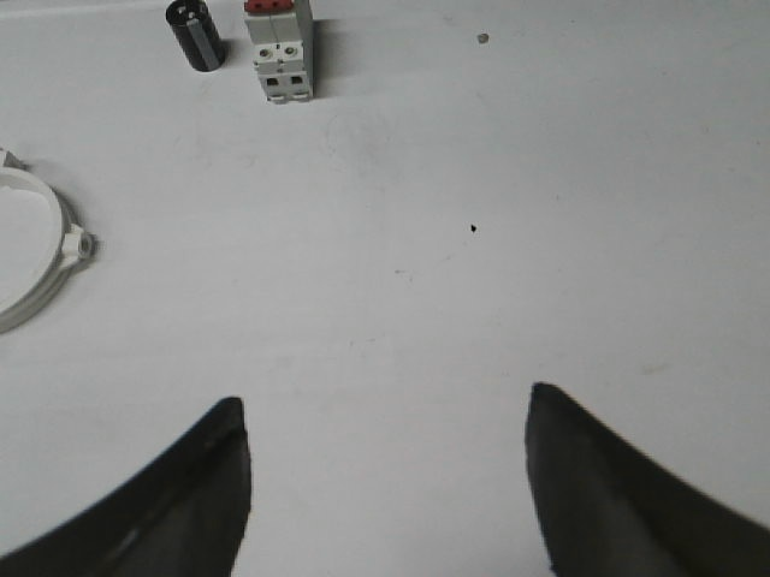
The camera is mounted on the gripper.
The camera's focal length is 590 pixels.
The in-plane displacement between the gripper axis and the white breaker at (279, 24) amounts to 7.4cm left and 8.8cm up.
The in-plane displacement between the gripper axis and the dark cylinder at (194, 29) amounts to 14.1cm left and 8.6cm up.
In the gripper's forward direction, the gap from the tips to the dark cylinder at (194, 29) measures 36.7cm.
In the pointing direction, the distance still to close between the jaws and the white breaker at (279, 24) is 33.7cm.
